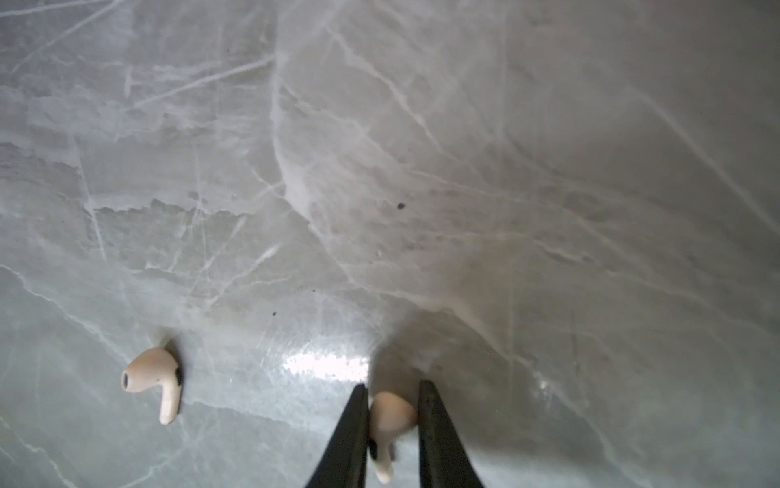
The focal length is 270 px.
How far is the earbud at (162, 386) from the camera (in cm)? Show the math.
Physical span ≈ 2.6 cm
Endpoints: (133, 359), (179, 401)
Apparent span = √((179 − 133)² + (401 − 359)²) = 62 px
Depth = focal length × physical span ÷ apparent span = 270 × 2.6 ÷ 62 = 11.3 cm
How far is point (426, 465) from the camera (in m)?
0.080
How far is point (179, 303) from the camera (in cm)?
11.5
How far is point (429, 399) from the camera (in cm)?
8.4
